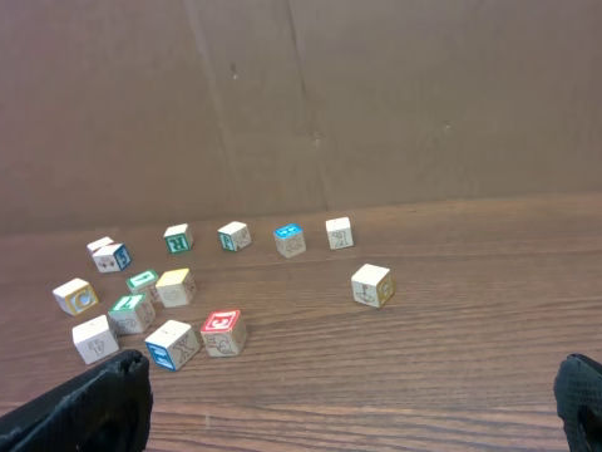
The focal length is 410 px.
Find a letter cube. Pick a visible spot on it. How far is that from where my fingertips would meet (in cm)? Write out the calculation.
Where the fingertips would meet: pixel (361, 374), depth ≈ 9.5 cm
Letter cube: pixel (172, 343), depth ≈ 36.0 cm
Forward = object depth − fingertip depth = 36.0 − 9.5 = 26.5 cm
Right of the fingertips ≈ -16.9 cm
Down from the fingertips ≈ 7.1 cm
Total distance = √(forward² + right² + down²) = √(26.5² + (-16.9)² + 7.1²) = 32.2 cm
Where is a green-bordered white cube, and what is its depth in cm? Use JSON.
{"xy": [178, 236], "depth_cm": 57.7}
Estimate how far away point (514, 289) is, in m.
0.400
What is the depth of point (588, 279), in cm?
39.7
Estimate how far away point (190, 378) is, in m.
0.357
